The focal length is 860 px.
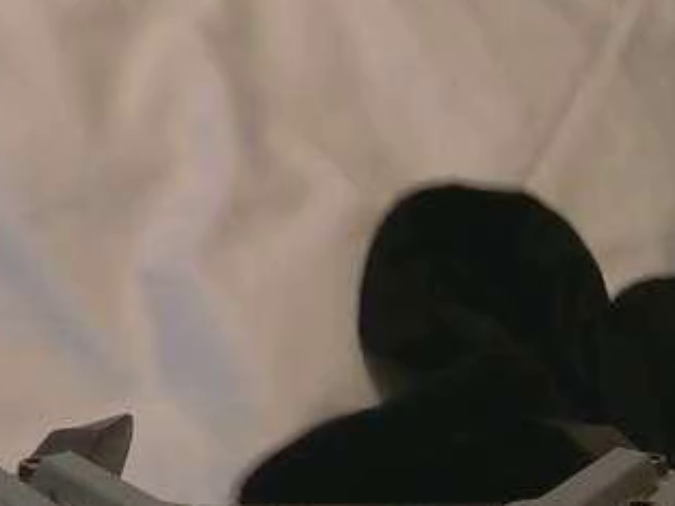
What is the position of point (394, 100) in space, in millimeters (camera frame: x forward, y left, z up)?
(417, -27, 74)

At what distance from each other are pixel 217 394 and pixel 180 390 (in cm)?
1.1

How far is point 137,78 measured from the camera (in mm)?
346

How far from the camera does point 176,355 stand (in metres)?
0.270

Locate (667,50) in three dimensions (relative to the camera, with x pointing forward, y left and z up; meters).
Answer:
(0.591, -0.223, 0.138)

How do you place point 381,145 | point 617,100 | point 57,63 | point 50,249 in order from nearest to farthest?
1. point 50,249
2. point 57,63
3. point 381,145
4. point 617,100

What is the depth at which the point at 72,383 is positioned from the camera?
10.05 inches

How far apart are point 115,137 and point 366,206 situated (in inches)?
4.11

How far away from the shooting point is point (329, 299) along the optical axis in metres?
0.307

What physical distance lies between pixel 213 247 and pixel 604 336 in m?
0.139

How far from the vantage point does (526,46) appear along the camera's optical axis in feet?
1.649

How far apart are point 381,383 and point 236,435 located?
5.7 cm

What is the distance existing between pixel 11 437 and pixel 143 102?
0.499ft

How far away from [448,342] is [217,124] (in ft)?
0.427

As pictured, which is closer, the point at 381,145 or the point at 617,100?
the point at 381,145

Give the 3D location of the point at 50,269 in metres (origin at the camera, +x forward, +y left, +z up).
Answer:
(0.275, 0.094, -0.005)

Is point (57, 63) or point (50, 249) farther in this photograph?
point (57, 63)

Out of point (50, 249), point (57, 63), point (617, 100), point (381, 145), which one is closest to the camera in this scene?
point (50, 249)

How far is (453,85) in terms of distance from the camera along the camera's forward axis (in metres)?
0.443

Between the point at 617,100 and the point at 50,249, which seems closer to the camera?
the point at 50,249

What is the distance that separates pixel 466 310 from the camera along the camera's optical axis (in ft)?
1.026

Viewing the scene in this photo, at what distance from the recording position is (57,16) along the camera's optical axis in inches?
13.71

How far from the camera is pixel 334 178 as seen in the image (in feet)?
1.167
